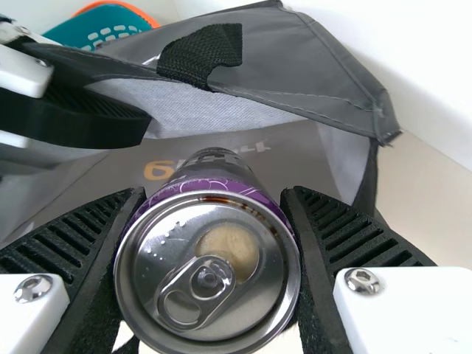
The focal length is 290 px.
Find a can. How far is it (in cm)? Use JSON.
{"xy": [207, 273], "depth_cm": 8.1}
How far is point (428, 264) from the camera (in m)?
0.072
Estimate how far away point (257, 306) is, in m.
0.085
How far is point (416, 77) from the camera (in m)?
0.335
